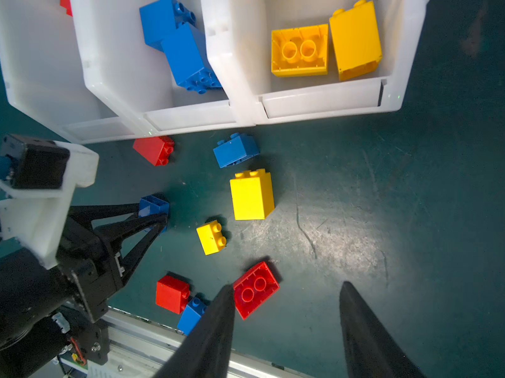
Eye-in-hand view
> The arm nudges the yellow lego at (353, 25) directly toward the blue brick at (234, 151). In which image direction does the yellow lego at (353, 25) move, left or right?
Left
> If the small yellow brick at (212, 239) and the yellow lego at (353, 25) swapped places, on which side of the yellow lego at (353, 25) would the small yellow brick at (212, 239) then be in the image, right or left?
Right
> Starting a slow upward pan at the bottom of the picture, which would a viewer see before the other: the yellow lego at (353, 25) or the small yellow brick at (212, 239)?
The small yellow brick
